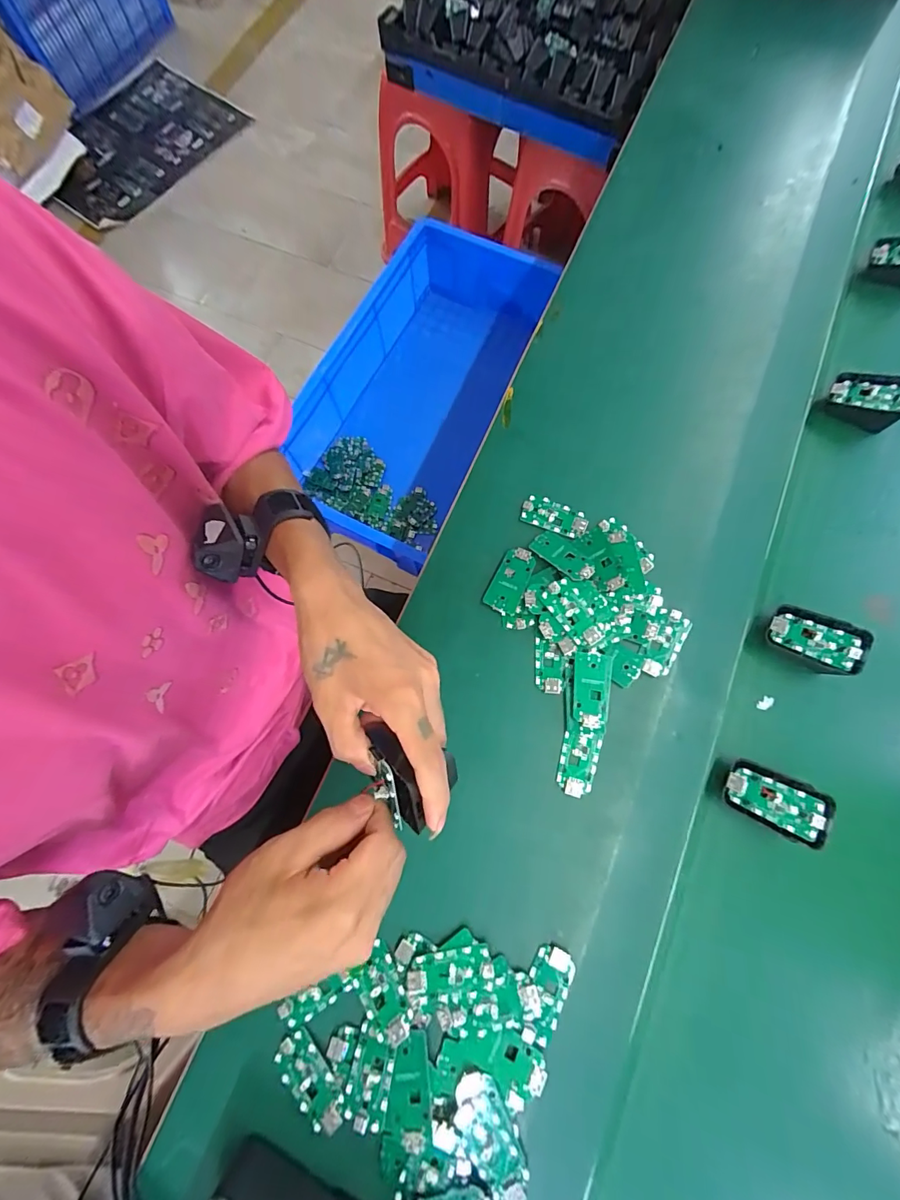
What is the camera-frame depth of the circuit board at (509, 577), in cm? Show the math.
Opposite edges: (525, 549), (501, 616)
Real size across the line of sight ≈ 6.8 cm
Apparent size = sqrt((525 - 501)^2 + (616 - 549)^2) = 71 px
Focal length ≈ 440 px
Distance from the camera = focal length * real size / apparent size = 440 * 6.8 / 71 = 42.1 cm
